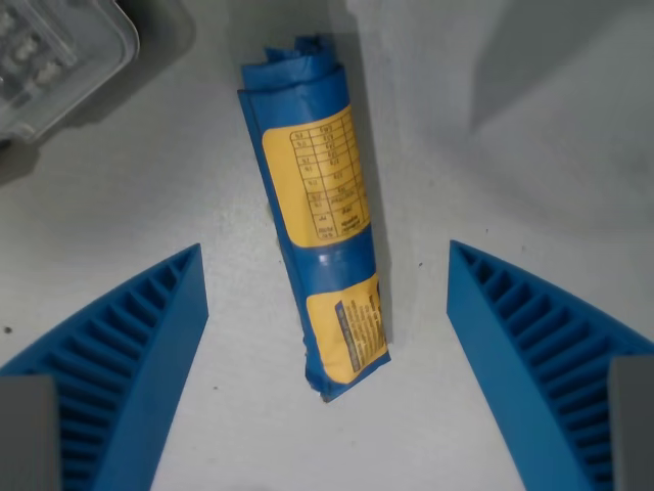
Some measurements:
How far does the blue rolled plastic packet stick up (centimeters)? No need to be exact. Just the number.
3
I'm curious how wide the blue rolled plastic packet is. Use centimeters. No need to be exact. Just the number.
4
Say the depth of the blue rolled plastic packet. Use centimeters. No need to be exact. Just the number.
22
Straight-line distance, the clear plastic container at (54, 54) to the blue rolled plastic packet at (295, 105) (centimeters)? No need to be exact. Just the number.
8
